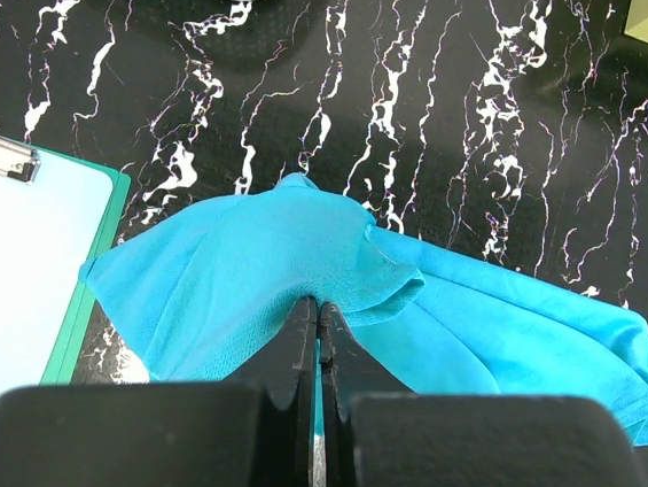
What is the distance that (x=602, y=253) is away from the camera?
44.0 cm

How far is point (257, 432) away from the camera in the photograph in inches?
1.46

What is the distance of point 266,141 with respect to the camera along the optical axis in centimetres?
39.7

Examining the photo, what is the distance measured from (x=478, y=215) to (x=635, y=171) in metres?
0.179

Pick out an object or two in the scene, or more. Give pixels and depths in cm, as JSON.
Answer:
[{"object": "mint-green clipboard", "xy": [25, 263], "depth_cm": 35.9}]

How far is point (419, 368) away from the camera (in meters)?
0.391

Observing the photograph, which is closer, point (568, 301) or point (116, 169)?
point (116, 169)

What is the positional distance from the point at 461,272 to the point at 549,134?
0.554 feet

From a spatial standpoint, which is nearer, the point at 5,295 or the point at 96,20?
the point at 5,295

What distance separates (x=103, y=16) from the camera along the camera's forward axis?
382 millimetres

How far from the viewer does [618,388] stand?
40.8 cm

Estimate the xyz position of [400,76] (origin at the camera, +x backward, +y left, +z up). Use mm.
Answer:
(-418, -72, 155)

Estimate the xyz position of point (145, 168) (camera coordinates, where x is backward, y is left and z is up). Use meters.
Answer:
(-0.381, 0.152, 0.064)

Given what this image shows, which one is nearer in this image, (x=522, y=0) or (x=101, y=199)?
(x=101, y=199)

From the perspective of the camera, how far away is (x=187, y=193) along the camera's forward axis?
1.262 ft

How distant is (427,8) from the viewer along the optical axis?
0.425 meters

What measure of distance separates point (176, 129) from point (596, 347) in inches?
16.88

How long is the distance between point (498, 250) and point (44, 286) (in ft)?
1.311
